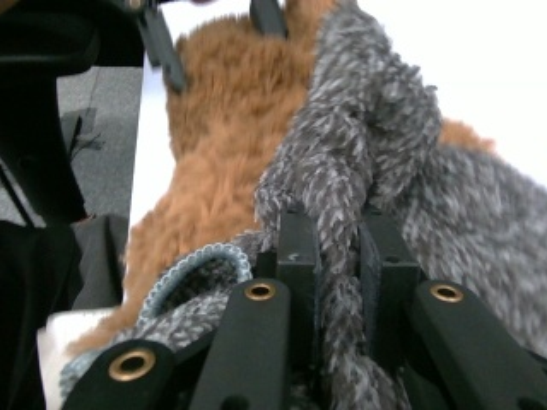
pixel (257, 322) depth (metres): 0.061
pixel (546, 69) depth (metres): 0.322
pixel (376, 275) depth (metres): 0.072
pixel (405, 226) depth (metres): 0.101
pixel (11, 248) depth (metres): 0.348
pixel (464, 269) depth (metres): 0.091
